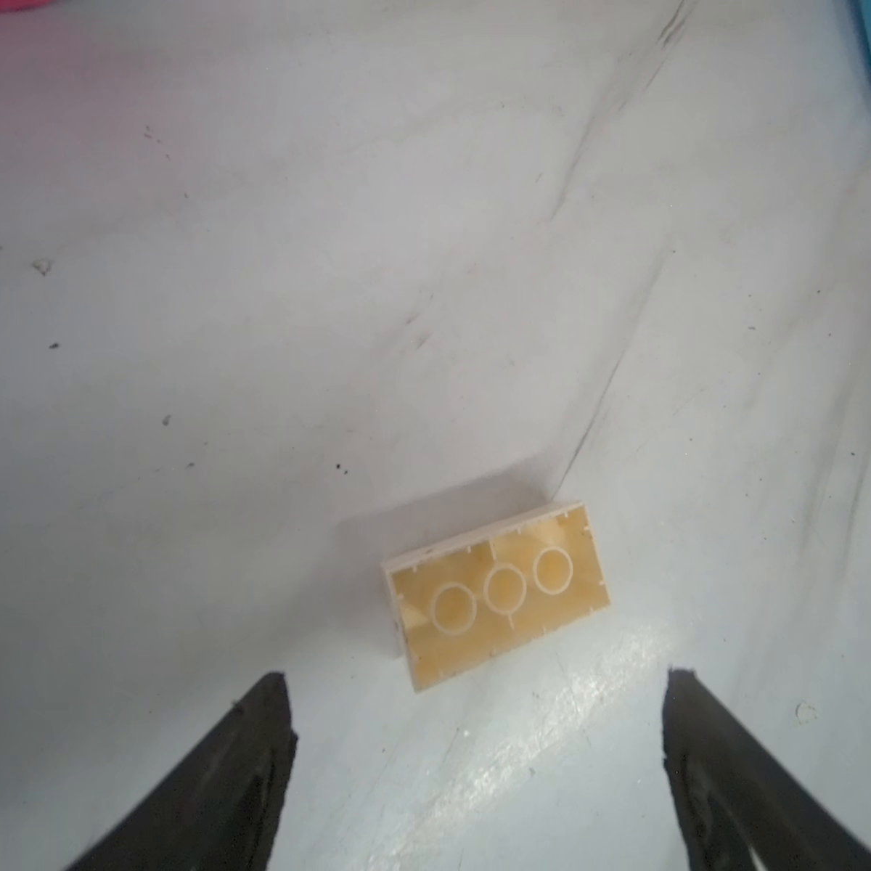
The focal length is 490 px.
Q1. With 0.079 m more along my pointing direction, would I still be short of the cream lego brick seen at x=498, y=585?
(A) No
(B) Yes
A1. A

